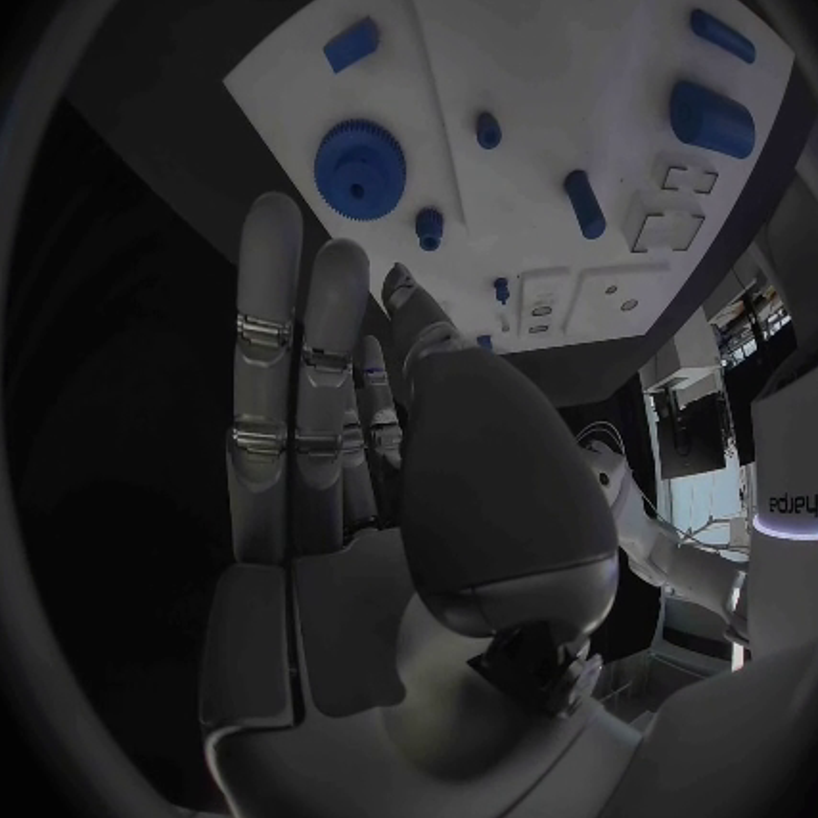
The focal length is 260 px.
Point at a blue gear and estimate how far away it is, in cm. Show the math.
Location: (361, 169)
Opposite edges: (360, 119), (360, 219)
Span in pixels = 219 - 119 = 100 px
True span ~ 5.5 cm
Distance from the camera = focal length * true span / span in pixels = 260 * 5.5 / 100 = 14.3 cm
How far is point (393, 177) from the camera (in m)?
0.145
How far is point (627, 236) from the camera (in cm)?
17.0
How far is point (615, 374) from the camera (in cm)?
47.6
